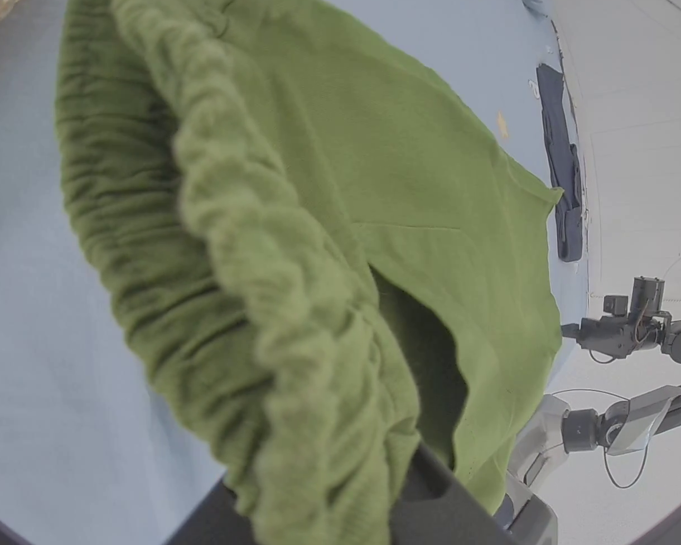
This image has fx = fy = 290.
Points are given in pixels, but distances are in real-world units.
**Tell me the distance between the spot at pixel column 540, row 69 and the spot at pixel column 378, row 5. A rough figure will do. Use a full sentence.**
A string stretched from the spot at pixel column 540, row 69 to the spot at pixel column 378, row 5 would measure 53 centimeters.

**What's the camera depth reading for the spot at pixel column 553, row 401? A rough figure will do. Use a full sentence.**
In camera coordinates, the spot at pixel column 553, row 401 has a depth of 50 centimeters.

**Is the spot at pixel column 555, row 254 less than 77 centimeters out from the lens? Reply YES or NO.**
YES

**Based on this photo, what's the distance between the spot at pixel column 591, row 240 and the spot at pixel column 553, row 401? A rough figure will do. Use a full sentence.**
The distance separating the spot at pixel column 591, row 240 and the spot at pixel column 553, row 401 is roughly 58 centimeters.

**Would you say the spot at pixel column 129, row 399 is behind the spot at pixel column 378, row 5, depth-wise, from the camera's view? Reply YES or NO.**
NO

**Determine whether the spot at pixel column 536, row 35 or the spot at pixel column 591, row 240 is closer to the camera. Use a full sentence.**
Looking at the spot at pixel column 536, row 35 and the spot at pixel column 591, row 240, what sits nearer the lens is the spot at pixel column 536, row 35.

**Tell me how far into the scene the spot at pixel column 540, row 69 sits, measured from the camera. A rough figure will do. Use a full sentence.**
The distance from the camera to the spot at pixel column 540, row 69 is 44 centimeters.

